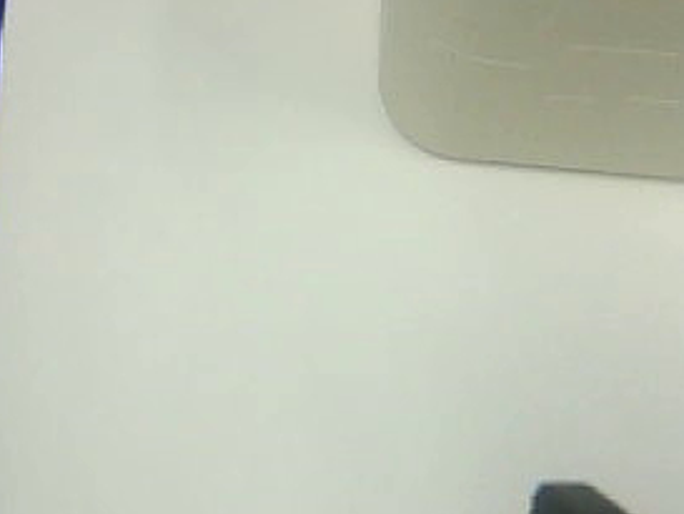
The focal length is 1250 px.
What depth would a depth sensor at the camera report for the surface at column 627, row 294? I'd say 45.8 cm.
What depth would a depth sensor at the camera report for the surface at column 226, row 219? I'd say 44.8 cm.
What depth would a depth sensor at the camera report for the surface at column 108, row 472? I'd say 39.5 cm.
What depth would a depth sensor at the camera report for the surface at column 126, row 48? I'd say 47.9 cm.
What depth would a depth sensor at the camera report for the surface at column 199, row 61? I'd say 48.0 cm.
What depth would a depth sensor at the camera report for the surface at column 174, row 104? I'd say 46.9 cm.
